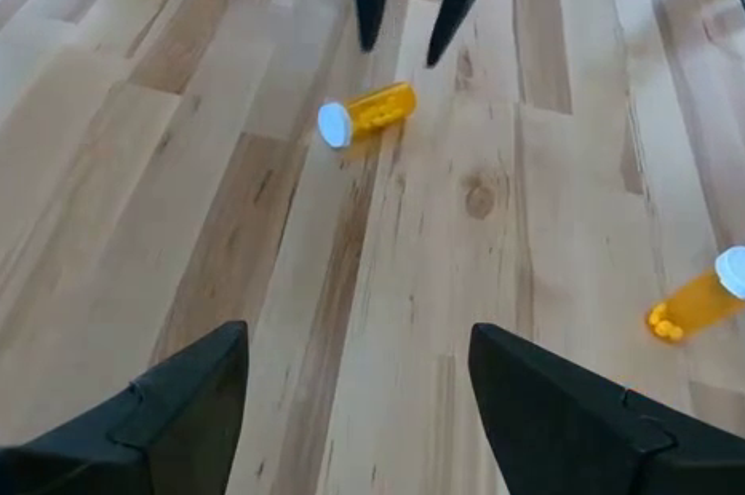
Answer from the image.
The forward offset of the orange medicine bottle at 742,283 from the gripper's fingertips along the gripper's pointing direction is 12.1 centimetres.
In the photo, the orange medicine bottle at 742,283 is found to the right of the gripper.
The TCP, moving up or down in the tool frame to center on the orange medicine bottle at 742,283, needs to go 3.5 centimetres down.
